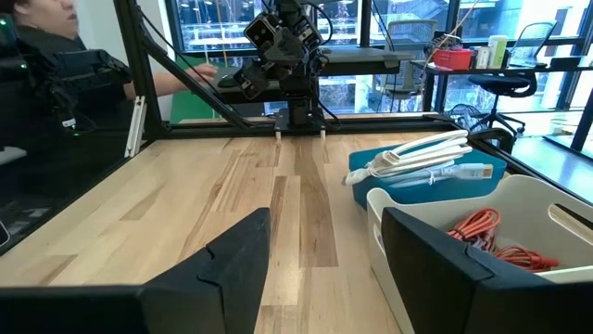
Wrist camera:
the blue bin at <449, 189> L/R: Right
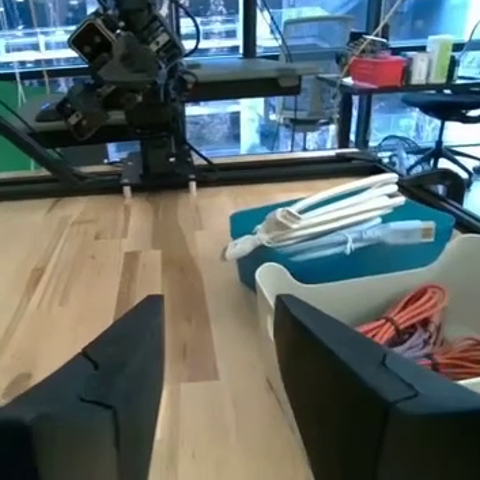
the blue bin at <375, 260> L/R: Right
